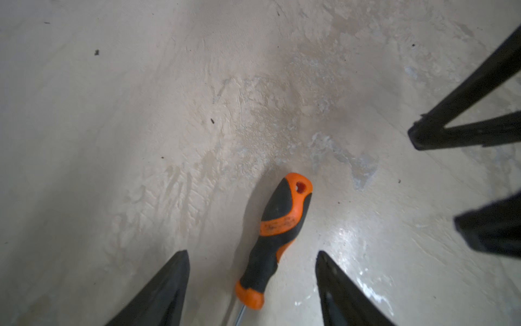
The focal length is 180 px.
How far apart sideways are the gripper tips and the screwdriver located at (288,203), and in what direction?

right by 2.5 centimetres

Find the depth of the screwdriver.

approximately 11.3 centimetres

